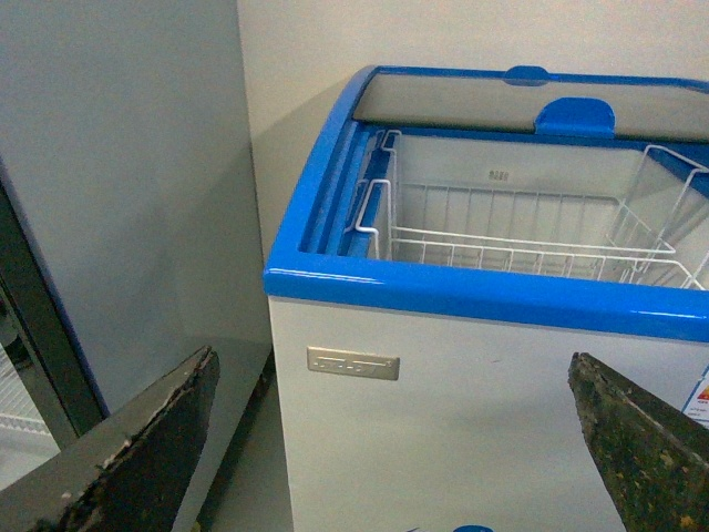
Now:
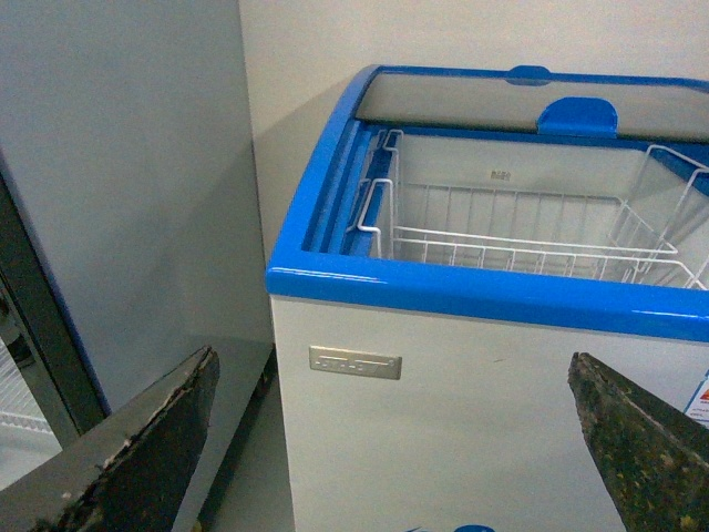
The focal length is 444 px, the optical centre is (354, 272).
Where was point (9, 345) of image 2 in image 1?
[7, 346]
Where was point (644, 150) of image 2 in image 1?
[641, 150]
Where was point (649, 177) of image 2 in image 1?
[647, 177]
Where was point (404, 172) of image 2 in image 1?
[402, 172]
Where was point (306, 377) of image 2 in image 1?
[304, 378]
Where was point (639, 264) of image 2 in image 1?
[637, 264]
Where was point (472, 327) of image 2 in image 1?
[470, 328]
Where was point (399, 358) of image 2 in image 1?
[397, 359]
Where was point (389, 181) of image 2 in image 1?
[387, 181]
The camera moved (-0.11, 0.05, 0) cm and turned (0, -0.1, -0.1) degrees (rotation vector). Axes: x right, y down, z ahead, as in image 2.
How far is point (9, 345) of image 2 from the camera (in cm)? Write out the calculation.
Match in image 1: (7, 346)
Lens distortion: small
Corrected for the turn = (7, 346) rotated by (0, 0.1, 0.1) degrees = (8, 345)
Parallax in x = 8 - 9 = -1 px, too small to triangulate
Estimated depth: about 43.1 cm
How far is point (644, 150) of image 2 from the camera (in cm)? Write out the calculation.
Match in image 1: (641, 150)
Lens distortion: small
Corrected for the turn = (641, 150) rotated by (0, 0.1, 0.1) degrees = (642, 150)
Parallax in x = 642 - 644 = -2 px, too small to triangulate
Estimated depth: about 70.6 cm
